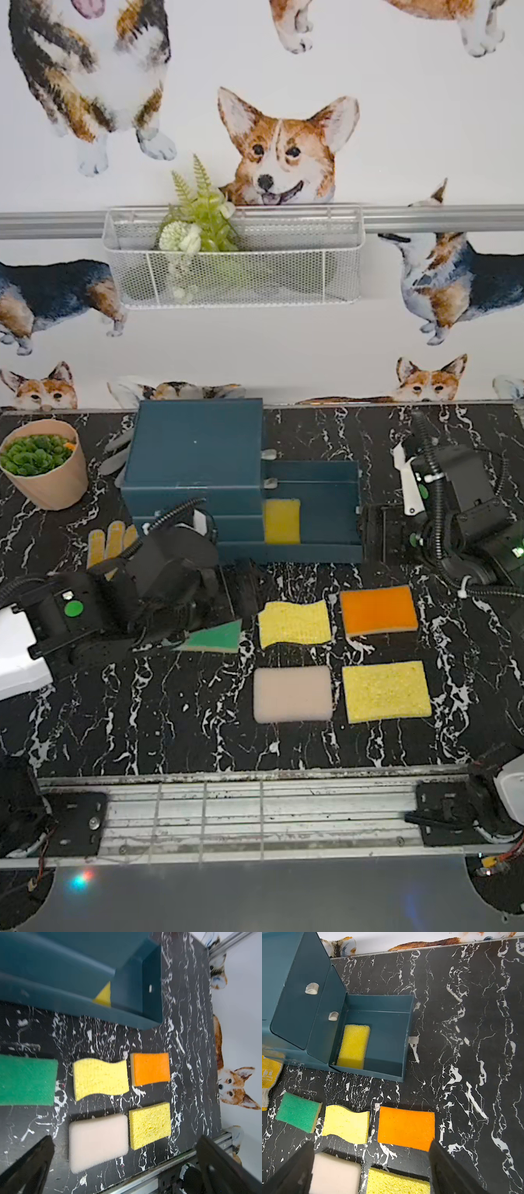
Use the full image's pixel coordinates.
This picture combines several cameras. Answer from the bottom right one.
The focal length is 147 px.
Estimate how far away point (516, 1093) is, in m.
0.291
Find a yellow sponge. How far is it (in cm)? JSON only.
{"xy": [353, 1046], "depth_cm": 38.5}
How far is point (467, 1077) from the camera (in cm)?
32.0
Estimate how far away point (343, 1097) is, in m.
0.381
